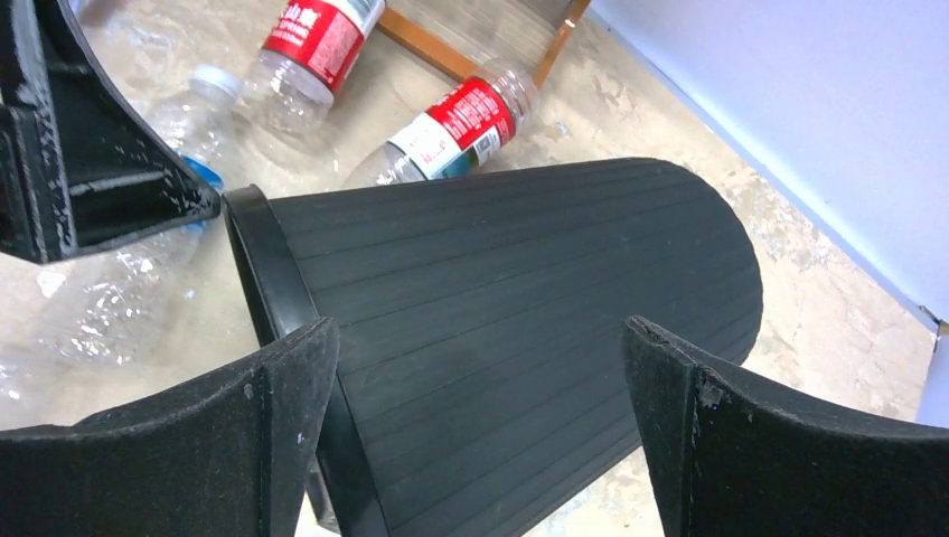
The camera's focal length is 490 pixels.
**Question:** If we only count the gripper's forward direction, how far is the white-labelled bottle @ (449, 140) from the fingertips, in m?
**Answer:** Still 0.231m.

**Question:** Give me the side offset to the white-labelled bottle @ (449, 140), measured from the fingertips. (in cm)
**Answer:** About 2.4cm left, I think.

